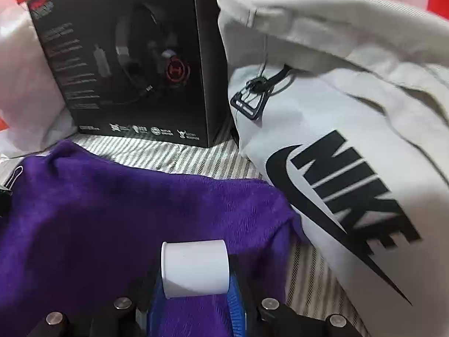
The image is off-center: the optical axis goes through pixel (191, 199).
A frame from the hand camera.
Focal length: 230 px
Query: In inches, what is the displacement from the camera's optical center to the small white roll? Use the axes x right, y forward, z up.
Result: (0.0, 4.0, -1.2)
